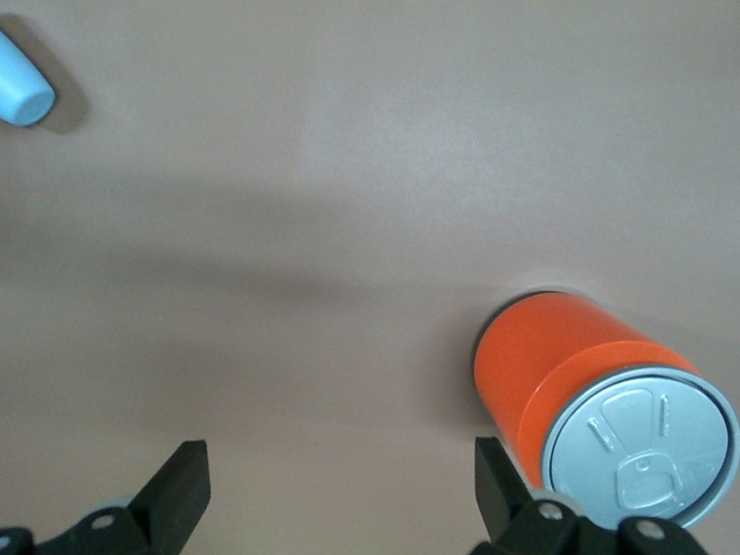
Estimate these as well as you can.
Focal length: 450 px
**Question:** Which has the larger distance to the camera, the orange can near (603, 408) or point (666, 76)?
**Answer:** Point (666, 76)

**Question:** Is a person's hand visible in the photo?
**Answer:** No, there is no person's hand in view.

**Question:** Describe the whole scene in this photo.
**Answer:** An orange can with a silvery lid and a pull tab is at the lower right on a plain, smooth greyish surface. Part of a light blue, tapered object shows at the top left corner. Black gripper fingers reach in from the bottom edge, and soft shadows fall across the surface.

**Question:** Say how far point (644, 460) is from the orange can near (603, 408).
**Answer:** Approx. 0.062 meters

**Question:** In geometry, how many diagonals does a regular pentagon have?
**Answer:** A regular pentagon has five diagonals.

**Question:** Checking: how far is point (719, 488) from point (604, 167)?
**Answer:** Approx. 0.334 meters

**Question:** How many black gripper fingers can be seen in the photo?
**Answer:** Two fingers

